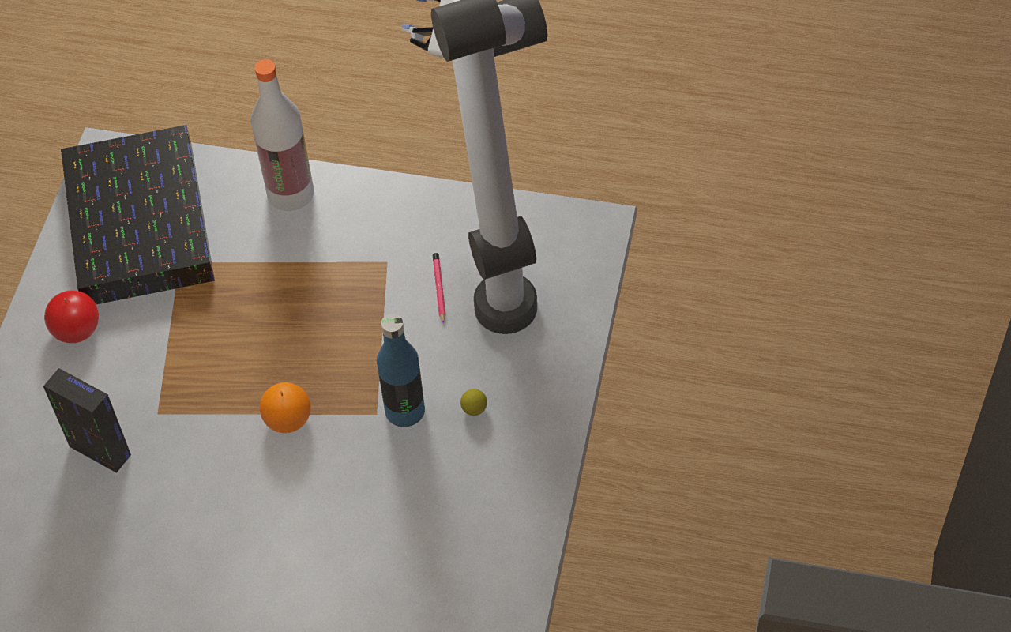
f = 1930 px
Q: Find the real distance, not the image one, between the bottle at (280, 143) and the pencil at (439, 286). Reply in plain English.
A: Looks like 1.1 feet.
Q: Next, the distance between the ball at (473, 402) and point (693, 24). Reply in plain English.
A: That's roughly 5.2 feet.
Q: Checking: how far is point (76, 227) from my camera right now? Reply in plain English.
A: Point (76, 227) sits about 9.9 feet away.
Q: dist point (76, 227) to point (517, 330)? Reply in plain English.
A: About 2.3 feet apart.
